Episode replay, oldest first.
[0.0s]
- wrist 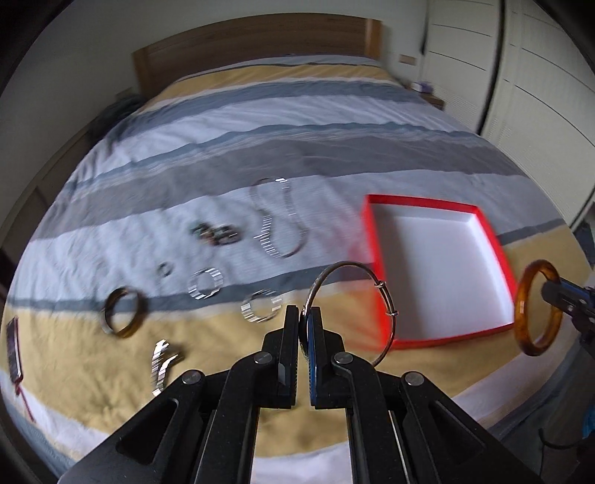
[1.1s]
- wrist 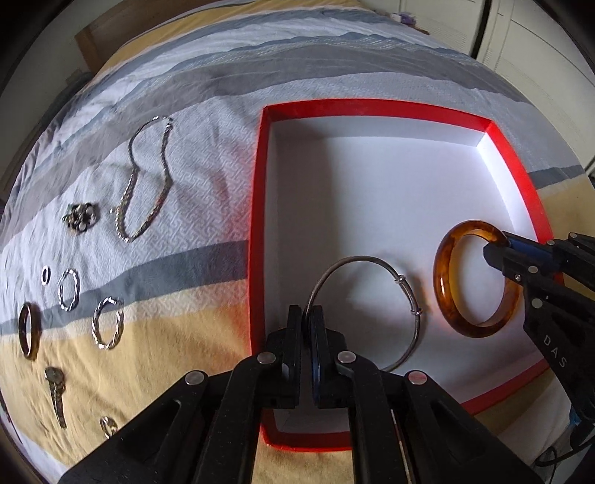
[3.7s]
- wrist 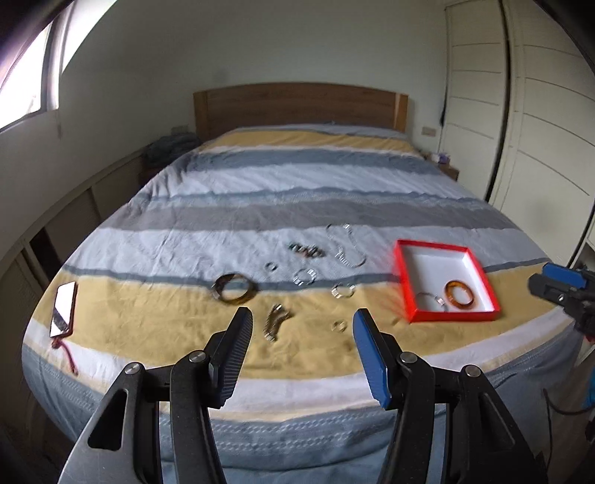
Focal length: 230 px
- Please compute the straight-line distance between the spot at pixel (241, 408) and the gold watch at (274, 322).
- ~0.149 metres
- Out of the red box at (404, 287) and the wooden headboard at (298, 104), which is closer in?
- The red box, I think.
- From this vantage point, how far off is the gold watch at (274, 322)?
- Around 0.354 metres.
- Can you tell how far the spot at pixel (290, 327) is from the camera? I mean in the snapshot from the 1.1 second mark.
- I'd say 0.095 metres.
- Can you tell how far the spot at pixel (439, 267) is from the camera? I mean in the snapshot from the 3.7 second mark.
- I'd say 0.467 metres.
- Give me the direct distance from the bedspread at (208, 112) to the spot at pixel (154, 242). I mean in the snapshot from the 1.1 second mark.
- roughly 0.147 metres
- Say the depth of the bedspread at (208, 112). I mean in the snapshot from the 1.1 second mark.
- 0.187 metres.
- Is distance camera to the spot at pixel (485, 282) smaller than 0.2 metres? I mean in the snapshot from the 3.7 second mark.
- no
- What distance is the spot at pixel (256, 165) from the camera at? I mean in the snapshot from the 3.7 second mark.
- Its depth is about 1.044 metres.
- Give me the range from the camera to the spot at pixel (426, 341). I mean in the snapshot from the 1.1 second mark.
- Approximately 0.110 metres.
